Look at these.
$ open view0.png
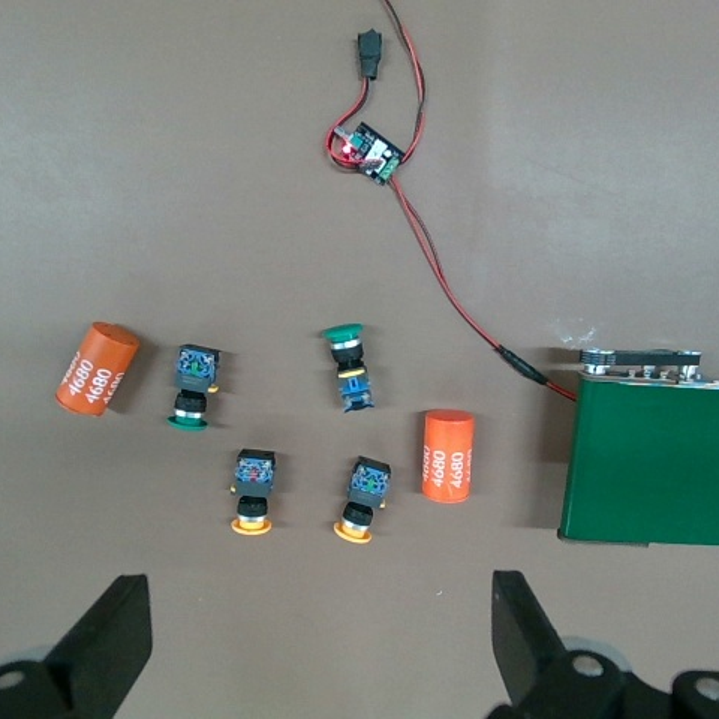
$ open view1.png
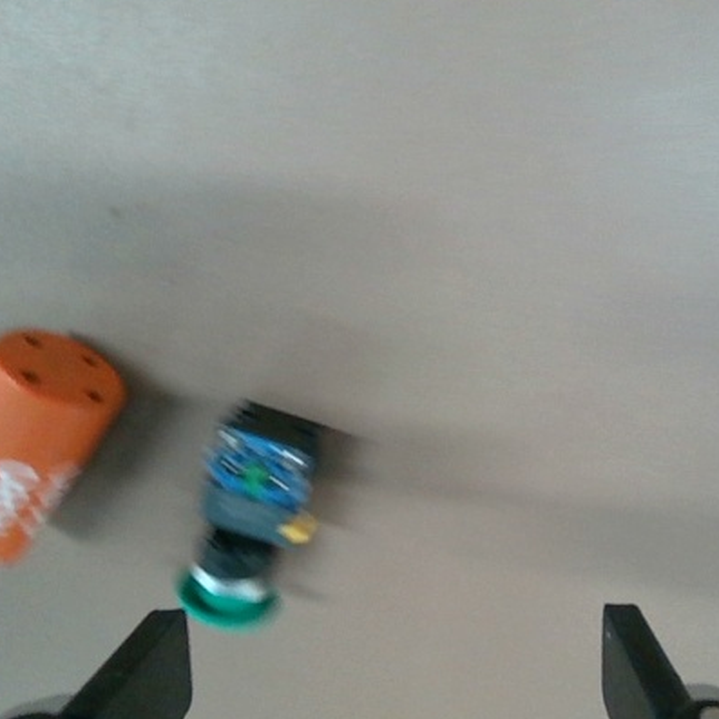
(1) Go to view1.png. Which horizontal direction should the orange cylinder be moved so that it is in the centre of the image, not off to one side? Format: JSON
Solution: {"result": "right"}
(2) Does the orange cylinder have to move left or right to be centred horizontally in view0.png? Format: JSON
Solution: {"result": "right"}
